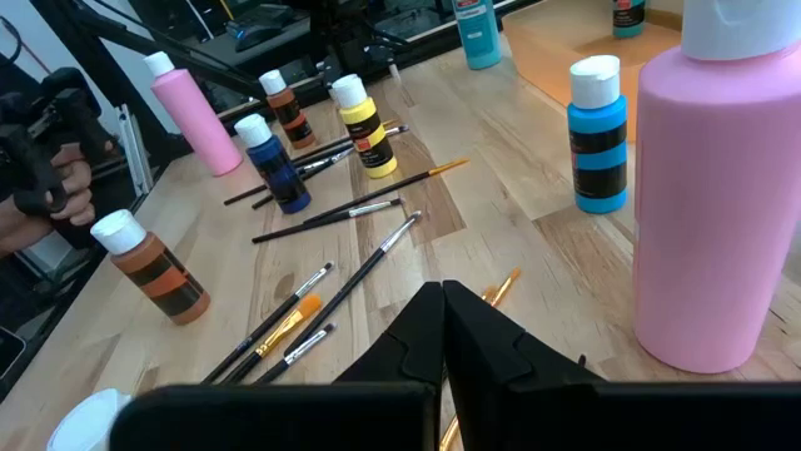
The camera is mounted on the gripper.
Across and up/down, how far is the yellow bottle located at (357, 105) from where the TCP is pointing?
Just 0.058 m to the left and 0.028 m up.
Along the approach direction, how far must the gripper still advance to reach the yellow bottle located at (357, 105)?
Something like 0.284 m.
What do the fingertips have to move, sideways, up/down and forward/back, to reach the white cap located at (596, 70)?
0.096 m to the right, 0.057 m up and 0.150 m forward from the fingertips.
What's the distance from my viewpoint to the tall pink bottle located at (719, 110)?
Its depth is about 0.115 m.
